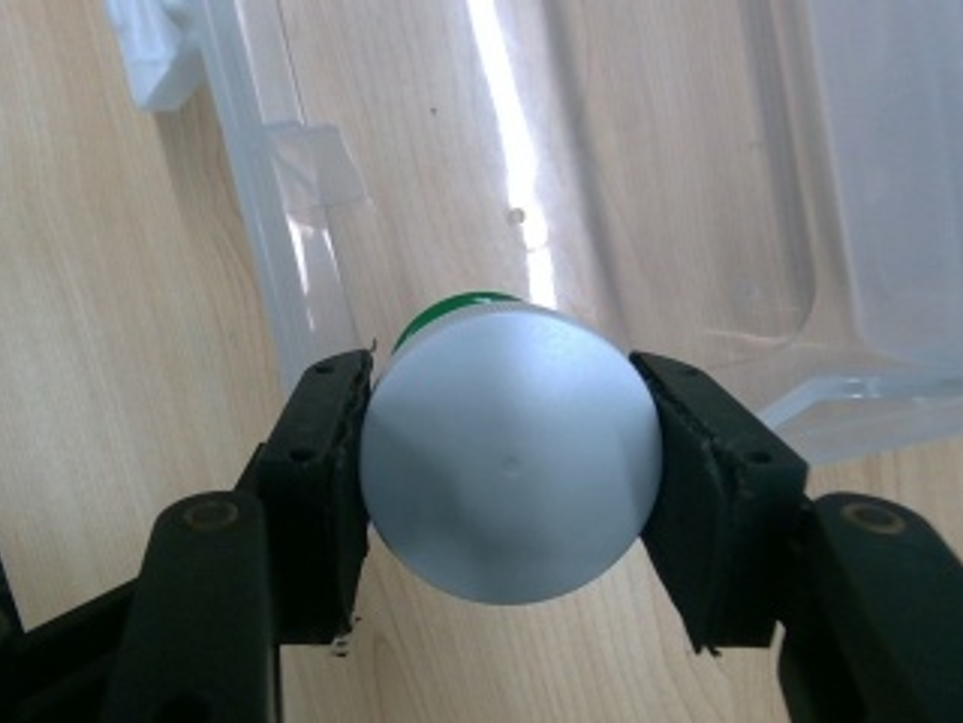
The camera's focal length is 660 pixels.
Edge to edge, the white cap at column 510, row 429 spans 4.0 centimeters.
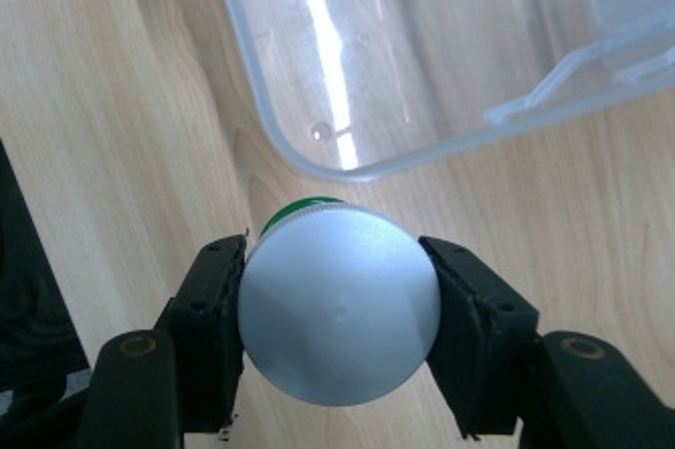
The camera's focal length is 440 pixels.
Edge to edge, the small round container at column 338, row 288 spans 3.9 centimeters.
